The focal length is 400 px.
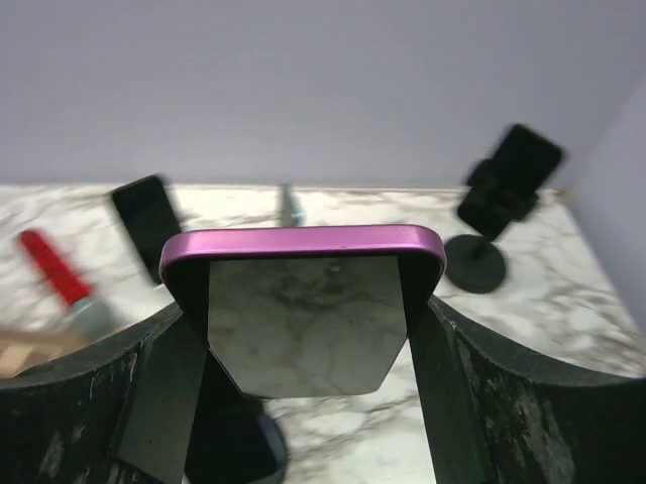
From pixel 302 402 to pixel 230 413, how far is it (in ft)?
0.744

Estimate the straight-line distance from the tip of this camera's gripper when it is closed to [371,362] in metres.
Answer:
0.037

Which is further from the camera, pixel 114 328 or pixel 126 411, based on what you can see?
pixel 114 328

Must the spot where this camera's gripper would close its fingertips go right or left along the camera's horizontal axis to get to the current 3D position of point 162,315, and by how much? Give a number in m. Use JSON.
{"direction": "left", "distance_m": 0.042}

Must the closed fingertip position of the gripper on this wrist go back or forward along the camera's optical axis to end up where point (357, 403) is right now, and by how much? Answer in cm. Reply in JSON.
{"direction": "forward", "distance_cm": 33.8}

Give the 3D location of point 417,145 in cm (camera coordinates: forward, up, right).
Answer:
(69.3, 17.3, 16.0)

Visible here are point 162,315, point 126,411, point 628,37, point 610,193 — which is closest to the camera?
point 126,411

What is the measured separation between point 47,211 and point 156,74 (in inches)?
12.47

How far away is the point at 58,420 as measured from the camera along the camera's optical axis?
64mm

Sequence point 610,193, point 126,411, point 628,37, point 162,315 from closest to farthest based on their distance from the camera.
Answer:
point 126,411 → point 162,315 → point 628,37 → point 610,193

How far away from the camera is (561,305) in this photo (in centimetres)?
59.5

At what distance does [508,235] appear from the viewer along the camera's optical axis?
2.253ft

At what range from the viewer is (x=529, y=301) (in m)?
0.597

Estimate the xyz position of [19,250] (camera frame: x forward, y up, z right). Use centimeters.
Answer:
(62.0, -1.0, -48.4)

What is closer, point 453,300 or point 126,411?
point 126,411

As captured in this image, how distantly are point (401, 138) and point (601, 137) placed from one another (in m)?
0.354

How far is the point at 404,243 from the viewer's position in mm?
87

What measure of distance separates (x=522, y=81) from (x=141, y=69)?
576 mm

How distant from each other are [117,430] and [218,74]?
59.6cm

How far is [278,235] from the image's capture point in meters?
0.088

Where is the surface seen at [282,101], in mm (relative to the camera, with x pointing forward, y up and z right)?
(624, 225, -69)

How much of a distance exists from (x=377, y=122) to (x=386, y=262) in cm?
60.6

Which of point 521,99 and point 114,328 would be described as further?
point 521,99

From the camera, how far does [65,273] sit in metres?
0.551

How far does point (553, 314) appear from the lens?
1.919 feet

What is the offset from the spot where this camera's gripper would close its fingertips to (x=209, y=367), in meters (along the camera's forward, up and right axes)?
(0.112, -0.062, -0.071)

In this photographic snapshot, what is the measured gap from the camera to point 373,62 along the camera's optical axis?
1.903 ft
